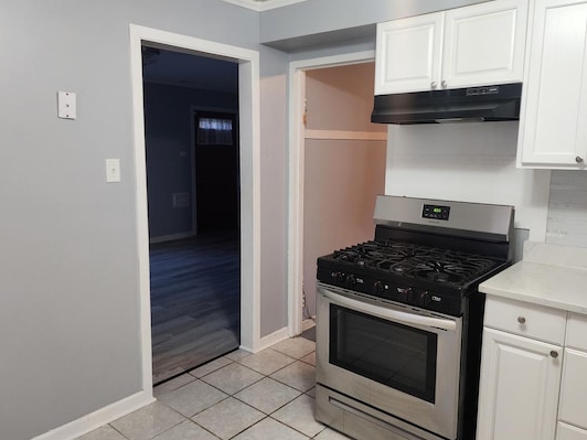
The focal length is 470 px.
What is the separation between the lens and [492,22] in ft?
6.74

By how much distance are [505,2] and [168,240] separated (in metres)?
5.88

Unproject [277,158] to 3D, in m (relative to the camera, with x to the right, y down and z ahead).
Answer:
(-0.11, -0.43, 3.23)

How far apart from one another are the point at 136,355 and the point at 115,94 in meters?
1.37

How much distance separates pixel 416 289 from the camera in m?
1.94

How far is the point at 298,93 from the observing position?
3229 mm

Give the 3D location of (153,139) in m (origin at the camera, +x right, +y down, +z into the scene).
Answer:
(-2.03, -1.17, 6.77)

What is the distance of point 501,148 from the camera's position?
236 centimetres

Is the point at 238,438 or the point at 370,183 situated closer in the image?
the point at 238,438

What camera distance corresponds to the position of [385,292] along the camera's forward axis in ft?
6.68

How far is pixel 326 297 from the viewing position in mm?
2282

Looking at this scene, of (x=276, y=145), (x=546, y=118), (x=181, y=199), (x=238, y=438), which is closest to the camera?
(x=546, y=118)

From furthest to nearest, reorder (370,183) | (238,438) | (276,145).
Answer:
(370,183)
(276,145)
(238,438)

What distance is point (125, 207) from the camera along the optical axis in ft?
7.84

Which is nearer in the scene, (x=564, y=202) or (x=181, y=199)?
(x=564, y=202)

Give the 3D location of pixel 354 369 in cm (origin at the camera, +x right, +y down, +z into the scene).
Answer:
(29, 72, 224)

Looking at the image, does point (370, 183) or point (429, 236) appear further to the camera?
point (370, 183)

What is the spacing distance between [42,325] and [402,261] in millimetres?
1690

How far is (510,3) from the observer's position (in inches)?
78.8

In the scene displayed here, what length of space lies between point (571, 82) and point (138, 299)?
227 centimetres

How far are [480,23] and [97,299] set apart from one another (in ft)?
7.33

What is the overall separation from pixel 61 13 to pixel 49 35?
121 millimetres

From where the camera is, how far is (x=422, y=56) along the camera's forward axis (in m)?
2.28
